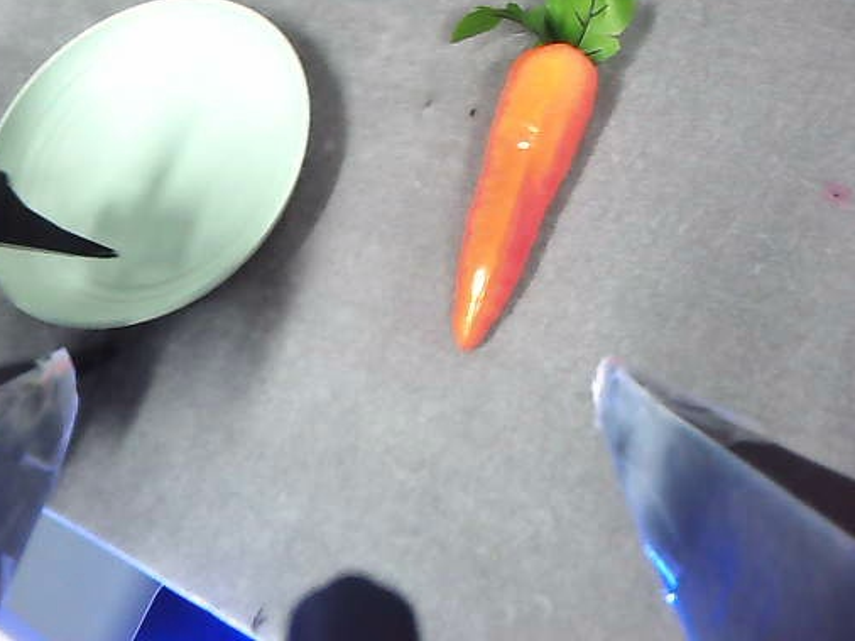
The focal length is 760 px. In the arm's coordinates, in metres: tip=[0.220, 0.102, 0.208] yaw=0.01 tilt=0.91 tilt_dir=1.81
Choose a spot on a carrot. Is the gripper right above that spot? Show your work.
Carrot: pixel (522, 178)
Spot straight below the gripper: (473, 532)
Error right in the picture ≈ 0.036 m
Error up in the picture ≈ 0.139 m
Picture right, in the arm's axes = (cos(yaw), sin(yaw)) = (cos(0.01), sin(0.01)) = (1.000, 0.010)
Picture up, in the arm's axes = (-sin(yaw), cos(yaw)) = (-0.010, 1.000)
Move = error right × picture right + error up × picture up = 0.036 × (1.000, 0.010) + 0.139 × (-0.010, 1.000) = (0.035, 0.139) m
Target = tip + move = (0.220, 0.102) + (0.035, 0.139) = (0.255, 0.241) m
Length of the move = √(0.035² + 0.139²) = 0.143 m
Lined up (within 0.02 m)? 0.143 ≥ 0.02, so no
